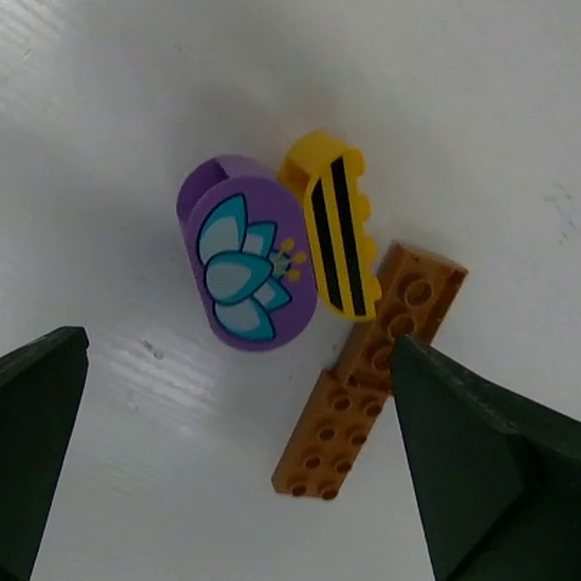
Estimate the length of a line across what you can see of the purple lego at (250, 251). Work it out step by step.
Actual size ~ 3.8 cm
Opposite edges: (192, 266), (306, 237)
Size in pixels = sqrt((306 - 192)**2 + (266 - 237)**2) = 118 px
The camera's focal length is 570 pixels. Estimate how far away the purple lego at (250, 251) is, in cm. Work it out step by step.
Depth = focal length * actual size / size in pixels = 570 * 3.8 / 118 = 18.4 cm
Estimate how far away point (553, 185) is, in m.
0.235
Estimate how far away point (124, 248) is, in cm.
20.2
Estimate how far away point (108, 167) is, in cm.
19.0
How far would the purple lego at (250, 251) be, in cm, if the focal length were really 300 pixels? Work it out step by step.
Depth = focal length * actual size / size in pixels = 300 * 3.8 / 118 = 9.7 cm
